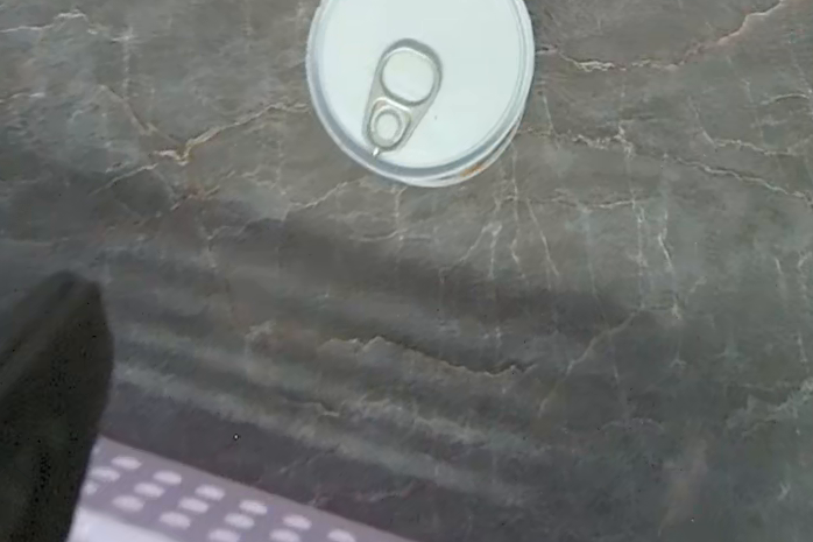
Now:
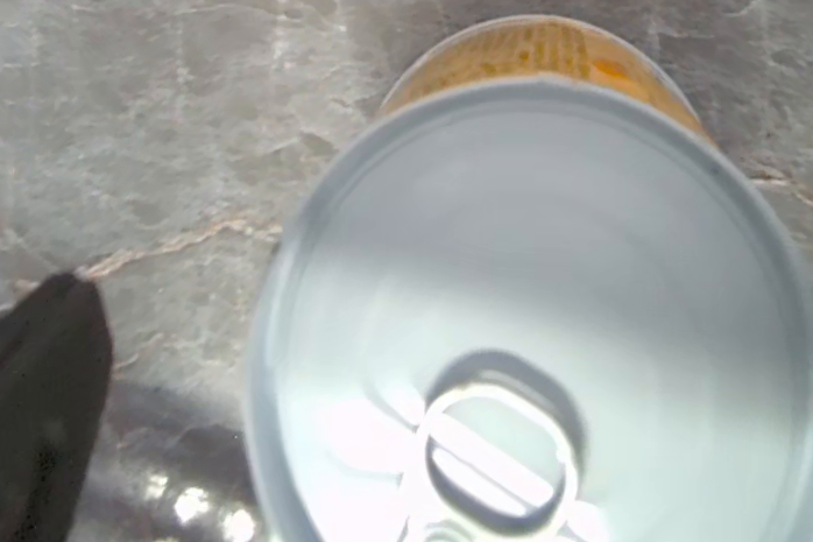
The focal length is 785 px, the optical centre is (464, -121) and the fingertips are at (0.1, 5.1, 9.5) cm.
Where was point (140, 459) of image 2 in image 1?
[220, 244]
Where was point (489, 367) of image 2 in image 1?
[404, 45]
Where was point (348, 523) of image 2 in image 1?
[348, 116]
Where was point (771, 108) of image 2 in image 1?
[545, 16]
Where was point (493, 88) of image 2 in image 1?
out of view
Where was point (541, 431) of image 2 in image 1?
[424, 69]
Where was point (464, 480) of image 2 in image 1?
[394, 89]
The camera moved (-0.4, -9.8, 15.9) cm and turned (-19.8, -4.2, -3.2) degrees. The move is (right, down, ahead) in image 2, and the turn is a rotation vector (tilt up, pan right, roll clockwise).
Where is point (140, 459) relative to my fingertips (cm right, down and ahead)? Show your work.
In image 1: (220, 244)
Lens distortion: small
Without the rotation = (220, 244) rotated by (19.8, 4.2, 3.2) degrees = (290, -65)
Disparity in y = -65 − 459 = -524 px
Pixels from centre = -65 − (-121) = 56 px
Depth = (focal length × move down − pixels from centre × move ahead) ÷ disparity = (785 × (-9.8) − 56 × 15.9) ÷ (-524) = (-7693 − 890.4) ÷ (-524) = -8583.4 ÷ (-524) = 16.4 cm
Right of the camera ≈ -6.8 cm
Down from the camera ≈ 11.3 cm
From the fingertips = (right, down, depth) − fingertips = (-6.8, 11.3, 16.4) − (0.1, 5.1, 9.5) = (-6.9, 6.2, 6.9) cm
Between the fingers? no
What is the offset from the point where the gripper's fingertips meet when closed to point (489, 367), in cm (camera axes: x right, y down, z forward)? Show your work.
In image 1: (404, 45)
Lens distortion: small
Without the rotation = (404, 45) rotated by (19.8, 4.2, 3.2) degrees = (461, -231)
Disparity in y = -231 − 367 = -598 px
Pixels from centre = -231 − (-121) = -110 px
Depth = (focal length × move down − pixels from centre × move ahead) ÷ disparity = (785 × (-9.8) − (-110) × 15.9) ÷ (-598) = (-7693 − (-1749)) ÷ (-598) = -5944 ÷ (-598) = 9.9 cm
Right of the camera ≈ 0.3 cm
Down from the camera ≈ 5.8 cm
From the fingertips = (right, down, depth) − fingertips = (0.3, 5.8, 9.9) − (0.1, 5.1, 9.5) = (0.2, 0.7, 0.4) cm
Between the fingers? yes
